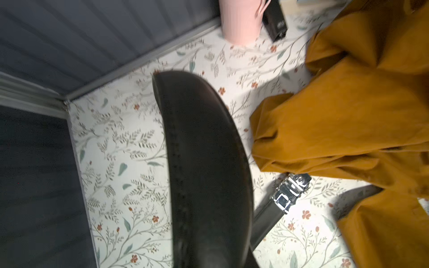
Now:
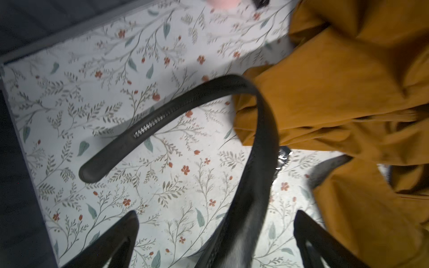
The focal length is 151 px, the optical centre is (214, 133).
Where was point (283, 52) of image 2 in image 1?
[301, 80]
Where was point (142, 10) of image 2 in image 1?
[172, 52]
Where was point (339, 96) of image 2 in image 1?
[361, 126]
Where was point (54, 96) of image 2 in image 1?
[103, 125]
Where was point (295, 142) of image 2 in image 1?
[316, 170]
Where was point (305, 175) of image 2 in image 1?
[329, 204]
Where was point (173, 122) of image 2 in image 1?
hidden
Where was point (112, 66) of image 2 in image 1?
[147, 100]
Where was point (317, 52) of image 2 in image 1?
[335, 83]
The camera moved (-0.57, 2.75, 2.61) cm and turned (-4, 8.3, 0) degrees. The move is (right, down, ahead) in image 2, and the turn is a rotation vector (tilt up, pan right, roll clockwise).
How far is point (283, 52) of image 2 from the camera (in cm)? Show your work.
Match in image 1: (301, 80)
Lens distortion: small, but non-square pixels can throw off triangulation
Estimated depth ≈ 31.3 cm
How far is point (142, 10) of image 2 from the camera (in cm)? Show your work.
Match in image 1: (172, 52)
Lens distortion: small, but non-square pixels can throw off triangulation
Estimated depth ≈ 31.8 cm
